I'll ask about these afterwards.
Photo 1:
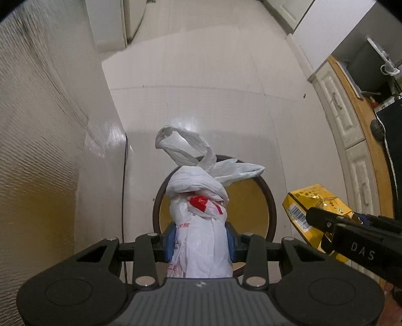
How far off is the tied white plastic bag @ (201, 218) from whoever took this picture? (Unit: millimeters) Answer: 138 mm
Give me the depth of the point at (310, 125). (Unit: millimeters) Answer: 785 mm
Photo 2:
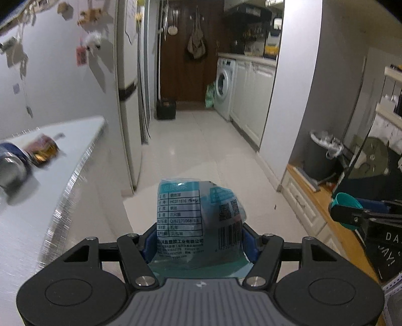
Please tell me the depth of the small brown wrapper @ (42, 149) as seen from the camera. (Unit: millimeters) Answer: 226 mm
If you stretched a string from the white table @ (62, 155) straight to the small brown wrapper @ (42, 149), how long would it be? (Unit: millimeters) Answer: 42 mm
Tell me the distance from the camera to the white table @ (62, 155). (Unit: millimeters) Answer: 246 mm
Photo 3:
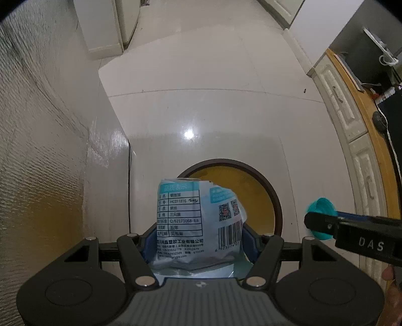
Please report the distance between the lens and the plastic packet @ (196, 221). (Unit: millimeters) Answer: 113 mm
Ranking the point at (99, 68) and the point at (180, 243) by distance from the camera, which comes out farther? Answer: the point at (99, 68)
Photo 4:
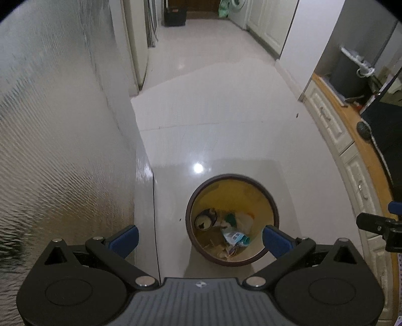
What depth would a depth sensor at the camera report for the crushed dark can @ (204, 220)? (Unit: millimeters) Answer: 605 mm
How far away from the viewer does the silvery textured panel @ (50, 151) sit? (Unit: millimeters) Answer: 112 mm
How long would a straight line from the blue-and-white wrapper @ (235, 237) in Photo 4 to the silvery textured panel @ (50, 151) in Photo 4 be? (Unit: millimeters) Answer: 562 mm
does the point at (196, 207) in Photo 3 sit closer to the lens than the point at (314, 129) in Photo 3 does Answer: yes
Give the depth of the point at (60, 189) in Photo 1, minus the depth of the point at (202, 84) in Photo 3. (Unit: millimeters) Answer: -556 mm
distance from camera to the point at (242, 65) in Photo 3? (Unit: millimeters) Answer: 796 mm
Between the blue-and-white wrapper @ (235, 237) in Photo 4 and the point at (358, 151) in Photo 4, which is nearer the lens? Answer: the blue-and-white wrapper @ (235, 237) in Photo 4
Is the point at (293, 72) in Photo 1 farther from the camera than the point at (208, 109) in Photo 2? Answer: no
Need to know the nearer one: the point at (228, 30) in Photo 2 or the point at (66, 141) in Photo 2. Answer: the point at (66, 141) in Photo 2
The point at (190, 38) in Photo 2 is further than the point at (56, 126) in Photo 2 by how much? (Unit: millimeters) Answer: 1837 mm
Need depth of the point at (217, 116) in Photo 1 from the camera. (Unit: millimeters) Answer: 701 mm
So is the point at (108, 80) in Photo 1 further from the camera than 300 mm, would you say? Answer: yes
